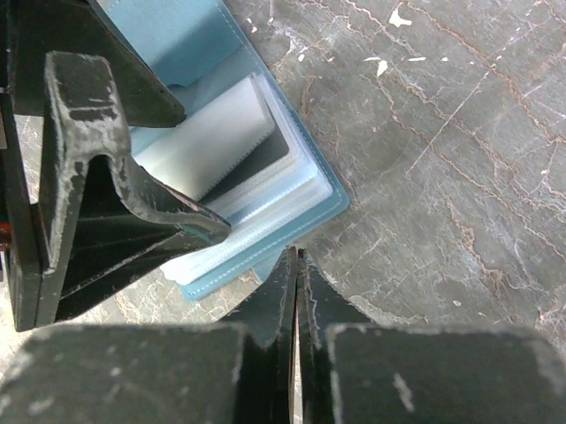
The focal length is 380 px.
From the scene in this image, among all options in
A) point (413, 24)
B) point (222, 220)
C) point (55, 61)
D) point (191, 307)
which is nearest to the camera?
point (55, 61)

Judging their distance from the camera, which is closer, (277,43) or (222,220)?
(222,220)

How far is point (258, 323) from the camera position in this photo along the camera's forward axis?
7.7cm

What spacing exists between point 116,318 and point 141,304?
1.9 centimetres

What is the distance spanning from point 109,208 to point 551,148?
186mm

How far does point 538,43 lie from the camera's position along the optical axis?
17.3 centimetres

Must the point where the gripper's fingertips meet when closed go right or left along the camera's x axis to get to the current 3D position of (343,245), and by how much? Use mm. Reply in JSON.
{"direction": "right", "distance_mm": 25}

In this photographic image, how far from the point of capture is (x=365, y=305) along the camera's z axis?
19.2 cm

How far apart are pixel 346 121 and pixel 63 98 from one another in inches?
5.78

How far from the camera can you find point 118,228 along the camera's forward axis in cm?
12.6

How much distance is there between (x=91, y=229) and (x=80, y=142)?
57mm

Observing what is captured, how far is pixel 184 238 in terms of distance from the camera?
15.2 cm

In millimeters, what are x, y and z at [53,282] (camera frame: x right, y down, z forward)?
(-63, 19, 107)

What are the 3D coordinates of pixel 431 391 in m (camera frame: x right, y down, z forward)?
(0.012, 0.014, 0.029)

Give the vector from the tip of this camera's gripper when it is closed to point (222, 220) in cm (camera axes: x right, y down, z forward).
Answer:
(-3.2, -1.4, 1.6)

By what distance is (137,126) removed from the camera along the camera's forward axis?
0.662 feet

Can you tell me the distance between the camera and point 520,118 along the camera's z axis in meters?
0.174

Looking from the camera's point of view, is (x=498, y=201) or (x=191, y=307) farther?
(x=191, y=307)

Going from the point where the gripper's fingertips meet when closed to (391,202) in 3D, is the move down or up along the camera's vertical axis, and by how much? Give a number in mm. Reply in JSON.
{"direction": "up", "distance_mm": 22}

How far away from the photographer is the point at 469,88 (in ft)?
0.591

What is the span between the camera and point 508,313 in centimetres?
17.5

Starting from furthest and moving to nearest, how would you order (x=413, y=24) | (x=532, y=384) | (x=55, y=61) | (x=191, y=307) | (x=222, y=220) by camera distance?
(x=191, y=307) > (x=413, y=24) > (x=222, y=220) > (x=55, y=61) > (x=532, y=384)

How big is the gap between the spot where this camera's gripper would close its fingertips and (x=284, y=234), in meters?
0.039

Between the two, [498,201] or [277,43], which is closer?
[498,201]

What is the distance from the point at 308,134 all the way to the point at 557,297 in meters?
0.142

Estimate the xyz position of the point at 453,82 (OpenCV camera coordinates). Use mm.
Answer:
(83, -63, 182)

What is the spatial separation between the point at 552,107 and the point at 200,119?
16.9 centimetres
